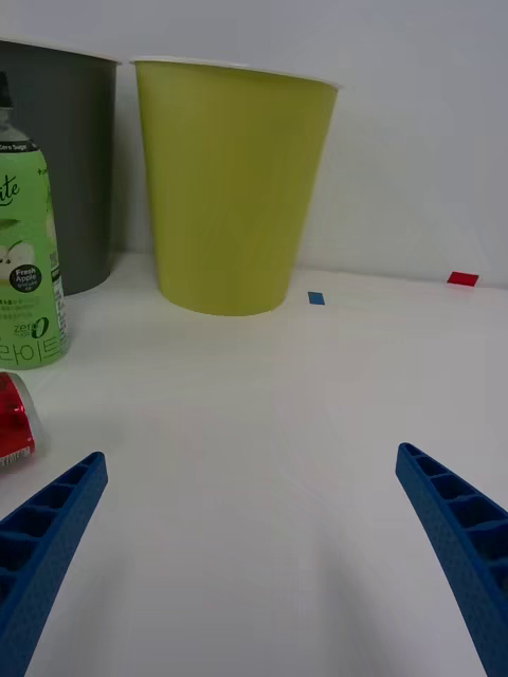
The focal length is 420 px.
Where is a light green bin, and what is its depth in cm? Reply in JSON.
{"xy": [230, 185], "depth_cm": 37.4}
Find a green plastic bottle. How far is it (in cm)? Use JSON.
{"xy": [28, 255], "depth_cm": 29.1}
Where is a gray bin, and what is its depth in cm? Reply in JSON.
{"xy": [64, 158], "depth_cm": 37.7}
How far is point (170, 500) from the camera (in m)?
0.24
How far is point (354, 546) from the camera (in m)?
0.23
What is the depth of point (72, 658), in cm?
16.8
